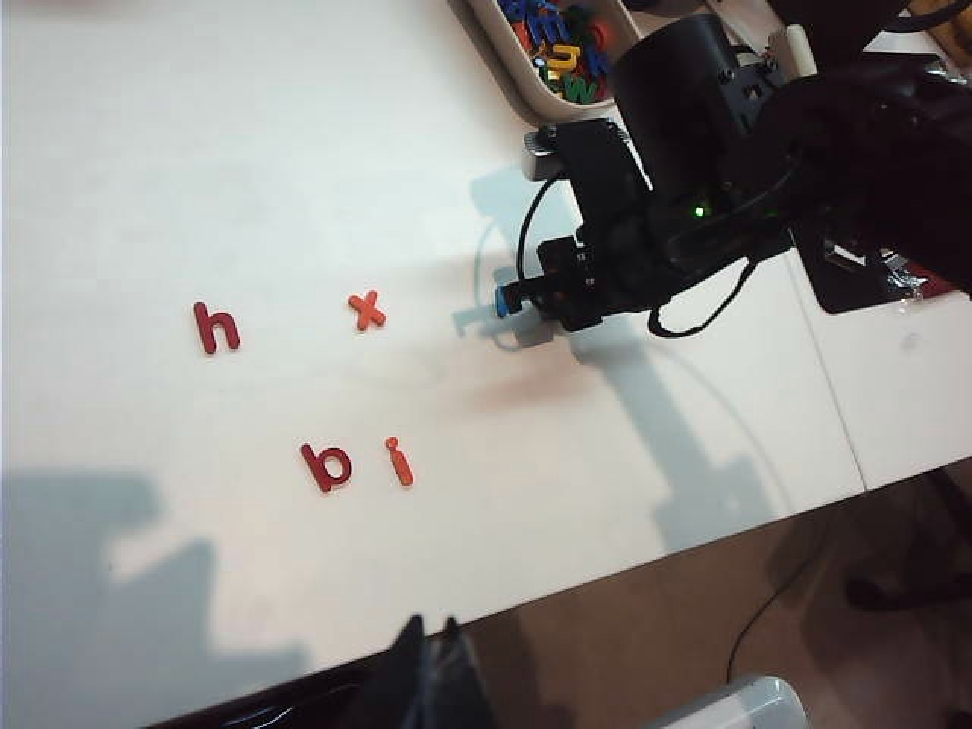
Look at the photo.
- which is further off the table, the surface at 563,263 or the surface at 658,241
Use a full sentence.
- Of the surface at 563,263 and the surface at 658,241, the surface at 658,241 is higher.
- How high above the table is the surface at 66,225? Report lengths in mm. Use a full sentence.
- The surface at 66,225 is 0 mm above the table.
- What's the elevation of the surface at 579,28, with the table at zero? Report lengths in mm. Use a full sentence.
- Relative to the table, the height of the surface at 579,28 is 28 mm.
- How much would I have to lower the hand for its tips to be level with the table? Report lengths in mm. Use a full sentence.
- The tool tip's height over the table is 336 mm.
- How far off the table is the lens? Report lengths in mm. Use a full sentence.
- The lens's height over the table is 434 mm.
